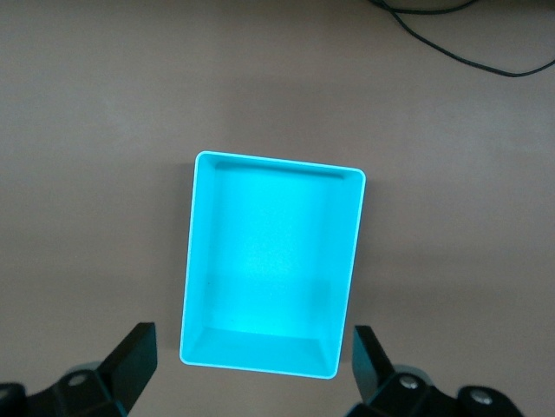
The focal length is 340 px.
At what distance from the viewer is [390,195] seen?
0.58 meters

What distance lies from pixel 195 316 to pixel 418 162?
1.479 feet

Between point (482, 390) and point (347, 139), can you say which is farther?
point (347, 139)

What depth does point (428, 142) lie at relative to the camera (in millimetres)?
571

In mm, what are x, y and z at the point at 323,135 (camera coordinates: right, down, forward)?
(74, -125, 570)

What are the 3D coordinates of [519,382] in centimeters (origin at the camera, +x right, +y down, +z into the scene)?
(44.3, 31.9, 61.6)

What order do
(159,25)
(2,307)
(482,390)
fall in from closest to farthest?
(482,390), (159,25), (2,307)

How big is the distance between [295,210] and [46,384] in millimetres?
561

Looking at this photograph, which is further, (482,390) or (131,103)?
(131,103)

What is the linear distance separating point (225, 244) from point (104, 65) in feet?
1.19

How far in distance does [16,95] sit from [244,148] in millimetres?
394

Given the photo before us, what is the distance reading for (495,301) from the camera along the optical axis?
60.0 centimetres

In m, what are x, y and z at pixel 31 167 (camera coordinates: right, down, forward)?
(-0.429, -0.074, 0.575)

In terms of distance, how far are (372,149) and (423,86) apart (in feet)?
0.44

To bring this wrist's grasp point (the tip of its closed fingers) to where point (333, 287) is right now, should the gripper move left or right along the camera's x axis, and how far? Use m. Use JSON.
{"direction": "right", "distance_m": 0.101}

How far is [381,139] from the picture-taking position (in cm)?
57.1

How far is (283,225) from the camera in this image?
22.92 inches

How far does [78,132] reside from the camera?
56.9cm

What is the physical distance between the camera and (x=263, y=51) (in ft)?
1.82

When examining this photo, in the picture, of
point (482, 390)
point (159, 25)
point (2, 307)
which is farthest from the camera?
point (2, 307)

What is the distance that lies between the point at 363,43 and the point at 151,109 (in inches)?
14.68

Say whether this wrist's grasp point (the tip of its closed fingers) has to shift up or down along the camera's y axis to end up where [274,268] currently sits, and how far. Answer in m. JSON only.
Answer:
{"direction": "down", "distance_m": 0.042}

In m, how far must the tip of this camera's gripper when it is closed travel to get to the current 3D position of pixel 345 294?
0.35

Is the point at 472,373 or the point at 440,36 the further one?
the point at 472,373

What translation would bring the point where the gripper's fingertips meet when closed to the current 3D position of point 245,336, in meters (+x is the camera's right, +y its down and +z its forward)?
(-0.048, 0.162, 0.423)

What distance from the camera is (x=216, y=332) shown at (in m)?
0.59

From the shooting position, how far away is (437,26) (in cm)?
55.2
